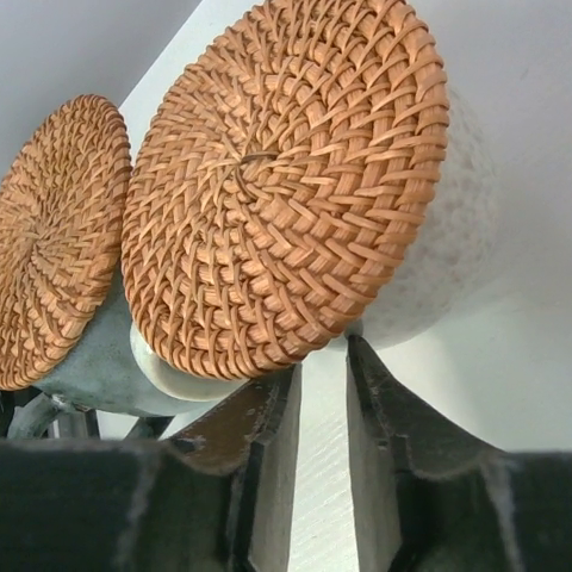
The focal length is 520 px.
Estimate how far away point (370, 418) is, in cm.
8.8
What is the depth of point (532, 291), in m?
0.164
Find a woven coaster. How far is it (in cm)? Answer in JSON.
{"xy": [45, 255], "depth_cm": 17.2}
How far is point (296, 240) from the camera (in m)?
0.102
